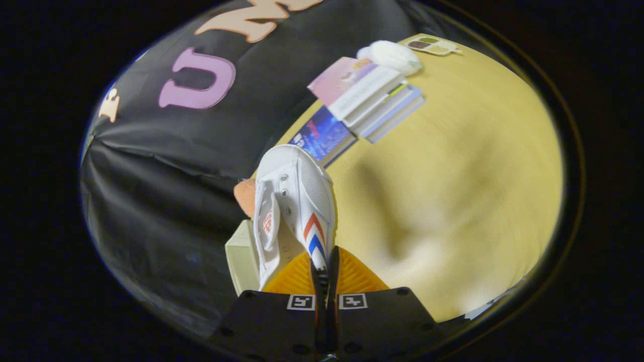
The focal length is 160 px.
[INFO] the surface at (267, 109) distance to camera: 56.4 cm
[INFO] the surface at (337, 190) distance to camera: 35.9 cm
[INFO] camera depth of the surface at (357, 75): 26.6 cm
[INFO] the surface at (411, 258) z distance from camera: 20.7 cm
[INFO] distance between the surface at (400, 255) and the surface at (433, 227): 7.2 cm
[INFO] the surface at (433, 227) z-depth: 20.1 cm
